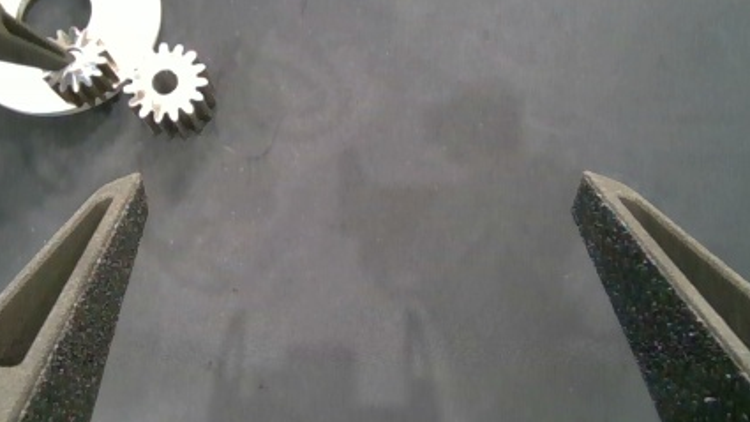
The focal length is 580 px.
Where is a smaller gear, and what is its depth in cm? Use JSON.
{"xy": [85, 83], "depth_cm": 34.2}
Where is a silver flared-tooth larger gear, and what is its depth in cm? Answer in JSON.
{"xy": [172, 103], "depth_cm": 34.6}
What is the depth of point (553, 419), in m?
0.330
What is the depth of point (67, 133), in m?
0.369
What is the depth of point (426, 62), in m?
0.373
